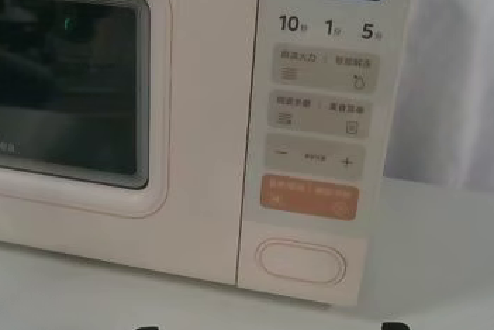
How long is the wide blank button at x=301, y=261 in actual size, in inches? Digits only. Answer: 2.3
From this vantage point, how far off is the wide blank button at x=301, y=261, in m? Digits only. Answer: 0.357
